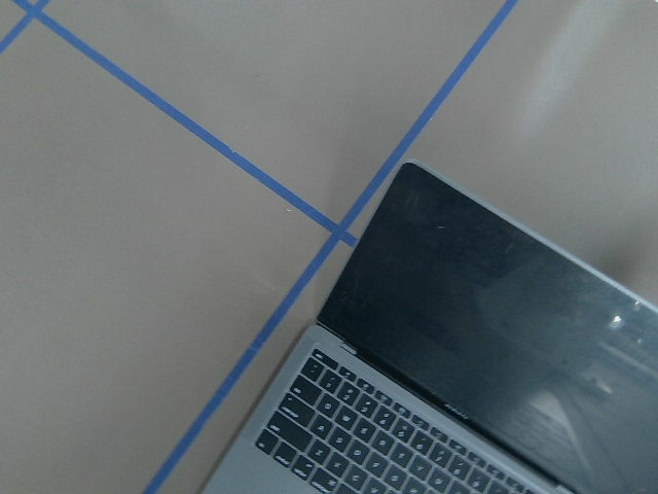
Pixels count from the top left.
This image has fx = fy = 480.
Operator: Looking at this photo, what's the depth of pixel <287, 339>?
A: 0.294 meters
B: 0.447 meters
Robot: B
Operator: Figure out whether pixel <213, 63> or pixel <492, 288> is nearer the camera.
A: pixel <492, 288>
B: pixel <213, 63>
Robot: A
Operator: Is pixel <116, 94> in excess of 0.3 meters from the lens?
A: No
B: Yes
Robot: B
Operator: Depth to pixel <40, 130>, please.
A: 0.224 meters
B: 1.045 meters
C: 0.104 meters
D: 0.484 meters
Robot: D
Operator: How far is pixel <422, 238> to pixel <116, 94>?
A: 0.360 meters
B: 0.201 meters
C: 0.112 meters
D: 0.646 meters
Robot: A
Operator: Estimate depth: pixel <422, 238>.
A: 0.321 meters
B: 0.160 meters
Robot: A
